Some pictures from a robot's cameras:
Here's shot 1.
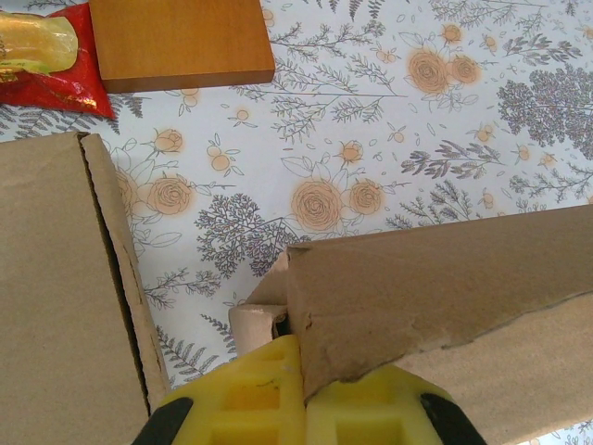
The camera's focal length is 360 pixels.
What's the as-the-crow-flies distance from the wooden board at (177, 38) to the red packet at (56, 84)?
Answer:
about 0.084 meters
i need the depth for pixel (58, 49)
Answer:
about 0.226 meters
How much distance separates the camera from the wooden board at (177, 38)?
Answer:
about 0.253 meters
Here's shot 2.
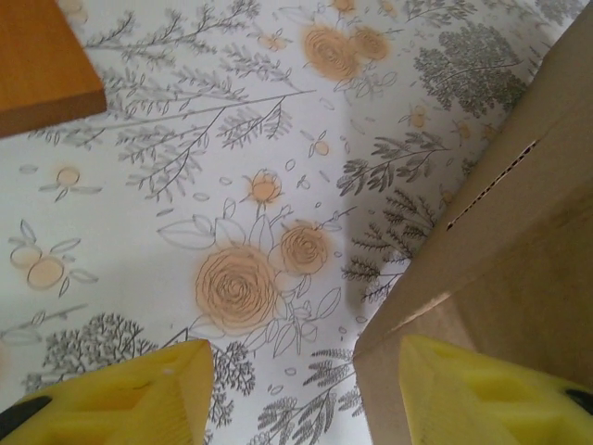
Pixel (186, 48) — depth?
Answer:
about 0.201 meters
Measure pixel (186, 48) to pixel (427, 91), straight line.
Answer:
about 0.180 meters
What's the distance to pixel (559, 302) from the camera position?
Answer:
about 0.075 meters
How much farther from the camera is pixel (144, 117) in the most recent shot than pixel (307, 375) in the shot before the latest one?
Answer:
0.109 meters
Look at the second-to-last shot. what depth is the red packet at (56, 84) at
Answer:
about 0.223 meters
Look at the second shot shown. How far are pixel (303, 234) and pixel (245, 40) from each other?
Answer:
about 0.126 meters
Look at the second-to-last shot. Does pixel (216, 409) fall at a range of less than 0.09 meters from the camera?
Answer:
yes
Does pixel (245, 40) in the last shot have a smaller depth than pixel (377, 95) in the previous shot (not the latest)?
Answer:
yes
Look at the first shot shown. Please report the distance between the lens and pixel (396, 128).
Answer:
about 0.309 meters
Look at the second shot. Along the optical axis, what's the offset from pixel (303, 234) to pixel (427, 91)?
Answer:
about 0.083 meters
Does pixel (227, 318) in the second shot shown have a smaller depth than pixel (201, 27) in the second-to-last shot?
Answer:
yes
